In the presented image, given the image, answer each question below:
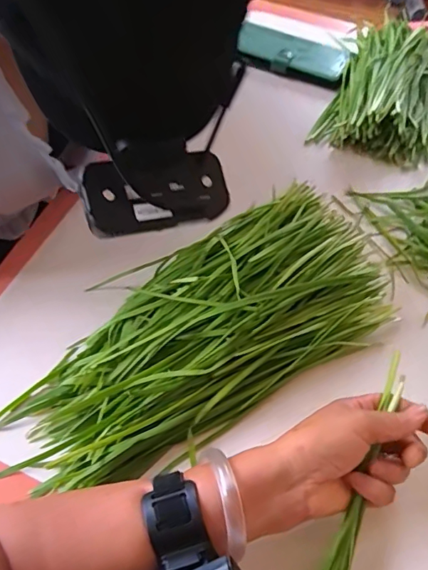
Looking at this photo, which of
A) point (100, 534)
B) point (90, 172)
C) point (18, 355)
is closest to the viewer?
point (100, 534)

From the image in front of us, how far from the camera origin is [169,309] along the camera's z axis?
0.40 m

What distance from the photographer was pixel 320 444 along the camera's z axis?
0.31 metres

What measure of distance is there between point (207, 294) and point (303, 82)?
1.348ft

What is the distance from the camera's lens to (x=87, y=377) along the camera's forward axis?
38.5cm

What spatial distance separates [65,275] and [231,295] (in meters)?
0.17

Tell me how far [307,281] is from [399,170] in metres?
0.25

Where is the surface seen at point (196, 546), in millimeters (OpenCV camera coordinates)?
(-11, 165, 282)

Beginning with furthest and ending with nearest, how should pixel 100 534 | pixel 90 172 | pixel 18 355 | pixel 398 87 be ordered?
pixel 398 87 → pixel 18 355 → pixel 90 172 → pixel 100 534

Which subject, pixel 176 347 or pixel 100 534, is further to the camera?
pixel 176 347

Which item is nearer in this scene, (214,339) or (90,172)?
(90,172)

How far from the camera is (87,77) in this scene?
0.32m

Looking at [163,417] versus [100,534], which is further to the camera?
[163,417]

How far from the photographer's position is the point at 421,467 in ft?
1.20

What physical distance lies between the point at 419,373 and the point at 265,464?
199mm

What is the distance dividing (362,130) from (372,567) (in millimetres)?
466

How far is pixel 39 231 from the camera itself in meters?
0.51

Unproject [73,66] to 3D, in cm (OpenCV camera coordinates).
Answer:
(-8.2, -12.4, 29.9)

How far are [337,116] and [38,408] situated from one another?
0.49 meters

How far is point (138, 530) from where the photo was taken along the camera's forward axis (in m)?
0.29

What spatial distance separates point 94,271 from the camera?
1.513 feet

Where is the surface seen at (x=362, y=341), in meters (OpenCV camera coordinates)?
(0.133, 0.052, 0.430)

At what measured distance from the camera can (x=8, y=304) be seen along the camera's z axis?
447 millimetres
